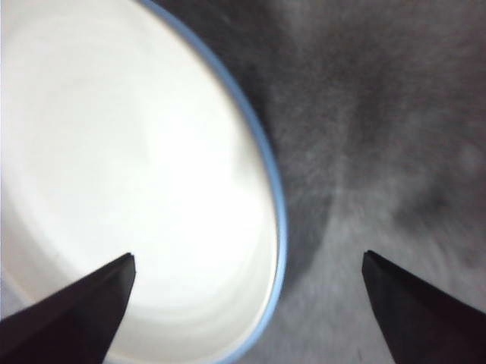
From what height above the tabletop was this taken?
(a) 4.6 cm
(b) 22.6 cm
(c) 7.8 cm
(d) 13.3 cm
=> d
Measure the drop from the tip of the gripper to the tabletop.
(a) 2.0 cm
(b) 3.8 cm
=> b
